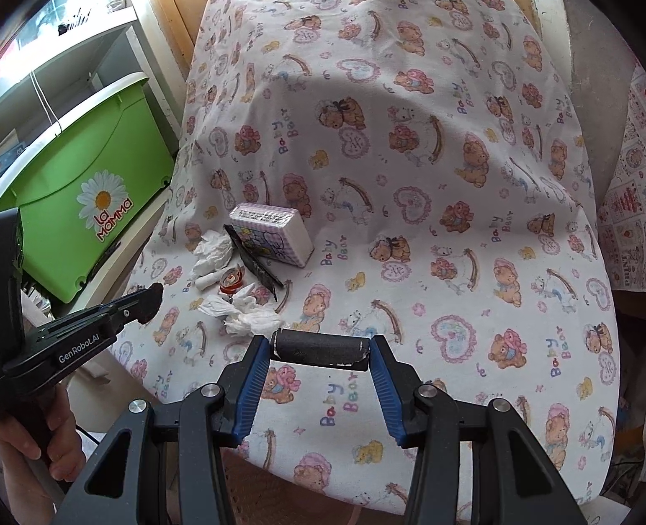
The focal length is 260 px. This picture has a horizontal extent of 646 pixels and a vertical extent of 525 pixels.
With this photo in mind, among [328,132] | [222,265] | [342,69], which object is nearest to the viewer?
[342,69]

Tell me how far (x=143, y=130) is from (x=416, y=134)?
20.31 inches

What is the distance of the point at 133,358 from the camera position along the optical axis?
0.21m

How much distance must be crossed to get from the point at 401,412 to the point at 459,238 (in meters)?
0.19

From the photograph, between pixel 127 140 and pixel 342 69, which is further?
pixel 127 140

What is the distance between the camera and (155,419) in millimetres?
58

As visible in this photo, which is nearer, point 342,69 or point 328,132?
point 342,69

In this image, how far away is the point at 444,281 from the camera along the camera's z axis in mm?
188

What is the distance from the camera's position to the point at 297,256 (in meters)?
0.23

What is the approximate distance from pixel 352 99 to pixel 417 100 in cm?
4.9

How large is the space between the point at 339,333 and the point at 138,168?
50.3 centimetres

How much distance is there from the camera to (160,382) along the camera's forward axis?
0.613 ft

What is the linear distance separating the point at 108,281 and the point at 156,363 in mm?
251

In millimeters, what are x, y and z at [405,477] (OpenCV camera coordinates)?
(49, 123, 105)

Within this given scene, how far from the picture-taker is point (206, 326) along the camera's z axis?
22.0 centimetres

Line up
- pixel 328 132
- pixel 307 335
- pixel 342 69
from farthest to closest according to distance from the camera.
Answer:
pixel 328 132, pixel 342 69, pixel 307 335

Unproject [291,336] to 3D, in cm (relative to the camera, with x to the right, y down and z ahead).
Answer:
(-1.6, 3.8, 12.7)

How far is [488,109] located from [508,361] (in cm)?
21.2

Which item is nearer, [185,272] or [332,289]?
[332,289]

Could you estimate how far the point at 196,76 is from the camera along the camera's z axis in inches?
11.65

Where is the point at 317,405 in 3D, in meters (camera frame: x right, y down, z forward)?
(-0.004, 0.095, 0.151)

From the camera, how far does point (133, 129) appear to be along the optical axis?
1.166ft

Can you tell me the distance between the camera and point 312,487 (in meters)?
0.11
